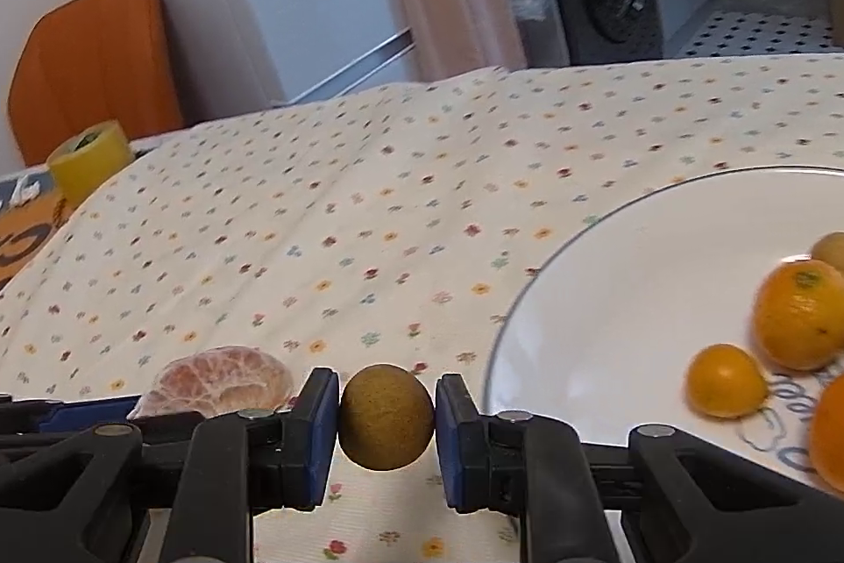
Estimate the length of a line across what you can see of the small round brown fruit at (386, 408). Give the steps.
Real size ≈ 2.1 cm
Edge pixels: (386, 364), (386, 471)
Apparent size = 471 - 364 = 107 px
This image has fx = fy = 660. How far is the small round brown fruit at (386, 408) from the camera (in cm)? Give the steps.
Distance = focal length * real size / apparent size = 660 * 2.1 / 107 = 13.0 cm
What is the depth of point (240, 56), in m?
1.050
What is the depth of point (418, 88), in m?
0.529
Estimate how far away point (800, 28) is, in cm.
206.7
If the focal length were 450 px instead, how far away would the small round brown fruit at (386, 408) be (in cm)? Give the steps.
Distance = focal length * real size / apparent size = 450 * 2.1 / 107 = 8.8 cm
